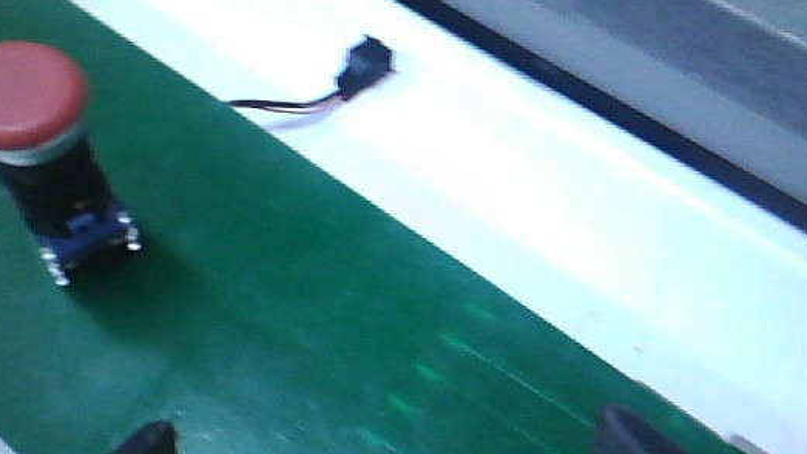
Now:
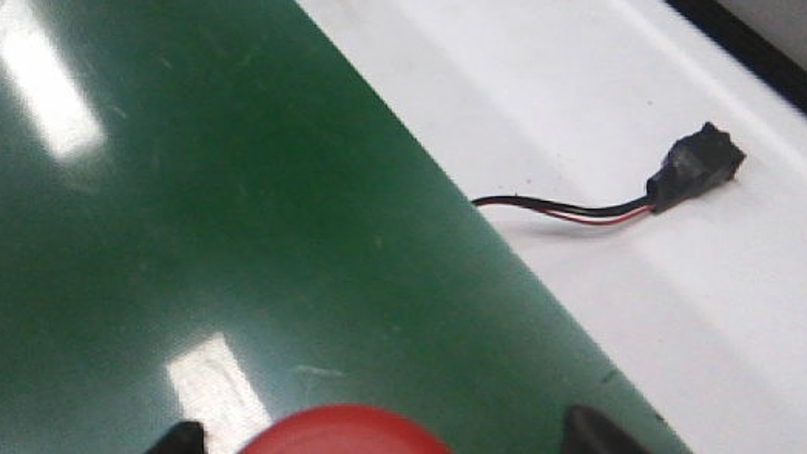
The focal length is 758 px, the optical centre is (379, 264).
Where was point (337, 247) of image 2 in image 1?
[114, 130]
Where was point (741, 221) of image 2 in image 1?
[404, 95]
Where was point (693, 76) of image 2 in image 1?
[358, 9]
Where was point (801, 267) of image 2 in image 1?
[445, 116]
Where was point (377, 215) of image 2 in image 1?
[138, 106]
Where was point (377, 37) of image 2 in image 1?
[118, 16]
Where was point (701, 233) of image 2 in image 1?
[379, 108]
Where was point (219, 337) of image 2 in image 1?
hidden
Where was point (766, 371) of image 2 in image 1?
[432, 181]
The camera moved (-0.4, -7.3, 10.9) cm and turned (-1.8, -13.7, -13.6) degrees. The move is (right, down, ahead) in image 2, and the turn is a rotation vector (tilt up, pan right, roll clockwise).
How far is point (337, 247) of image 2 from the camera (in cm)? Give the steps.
Match in image 1: (114, 130)
Lens distortion: small
Corrected for the turn = (114, 130) rotated by (1.8, 13.7, 13.6) degrees = (342, 77)
Parallax in y = 77 - 247 = -170 px
Pixels from centre = 77 - 264 = -187 px
Depth = (focal length * move down - pixels from centre * move ahead) / parallax = (758 * (-7.3) - (-187) * 10.9) / (-170) = (-5533.4 - (-2038.3)) / (-170) = -3495.1 / (-170) = 20.6 cm
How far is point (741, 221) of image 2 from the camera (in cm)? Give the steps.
Match in image 1: (404, 95)
Lens distortion: small
Corrected for the turn = (404, 95) rotated by (1.8, 13.7, 13.6) degrees = (635, 95)
Parallax in y = 95 - 221 = -126 px
Pixels from centre = 95 - 264 = -169 px
Depth = (focal length * move down - pixels from centre * move ahead) / parallax = (758 * (-7.3) - (-169) * 10.9) / (-126) = (-5533.4 - (-1842.1)) / (-126) = -3691.3 / (-126) = 29.3 cm
